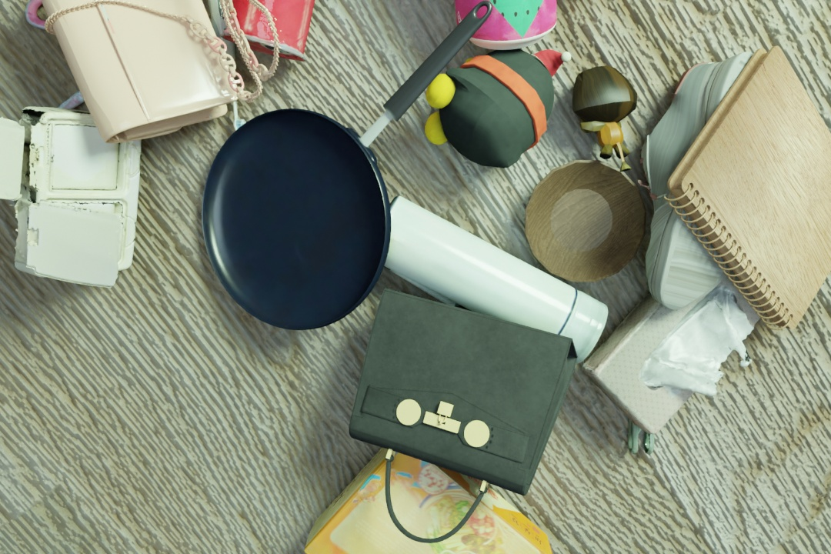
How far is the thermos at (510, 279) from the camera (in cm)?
67.0
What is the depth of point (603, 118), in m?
0.625
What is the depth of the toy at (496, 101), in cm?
63.5
